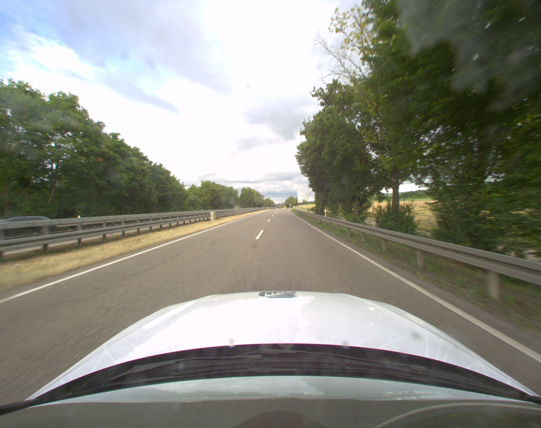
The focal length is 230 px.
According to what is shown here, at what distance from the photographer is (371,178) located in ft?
51.4

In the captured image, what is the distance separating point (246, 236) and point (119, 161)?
23127 millimetres

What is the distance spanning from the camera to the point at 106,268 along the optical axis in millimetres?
5802

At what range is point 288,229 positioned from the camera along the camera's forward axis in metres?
14.6

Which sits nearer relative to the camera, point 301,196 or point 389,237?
point 389,237

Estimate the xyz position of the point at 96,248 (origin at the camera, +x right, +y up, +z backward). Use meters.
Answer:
(-6.79, -1.32, -9.14)

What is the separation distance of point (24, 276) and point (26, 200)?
24848mm

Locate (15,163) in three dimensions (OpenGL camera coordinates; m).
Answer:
(-23.21, 4.55, -21.11)

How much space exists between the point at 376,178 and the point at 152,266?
14.5m

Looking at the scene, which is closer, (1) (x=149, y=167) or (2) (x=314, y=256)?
(2) (x=314, y=256)

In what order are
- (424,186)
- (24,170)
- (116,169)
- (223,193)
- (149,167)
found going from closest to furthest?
(424,186)
(24,170)
(116,169)
(149,167)
(223,193)

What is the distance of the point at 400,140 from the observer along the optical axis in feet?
28.5

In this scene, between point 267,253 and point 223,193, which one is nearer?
point 267,253

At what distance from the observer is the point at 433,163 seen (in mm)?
8981

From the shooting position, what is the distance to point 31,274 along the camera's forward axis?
516cm

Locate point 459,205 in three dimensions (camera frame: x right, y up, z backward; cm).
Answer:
(624, 28, -742)

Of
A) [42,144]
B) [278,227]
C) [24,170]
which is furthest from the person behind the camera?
[42,144]

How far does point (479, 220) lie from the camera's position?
6.34m

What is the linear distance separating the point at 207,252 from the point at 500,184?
8.42m

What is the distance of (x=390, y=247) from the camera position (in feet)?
28.5

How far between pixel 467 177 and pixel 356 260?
439 cm

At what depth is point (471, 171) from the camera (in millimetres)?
6515

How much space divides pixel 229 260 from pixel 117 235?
32.4 feet
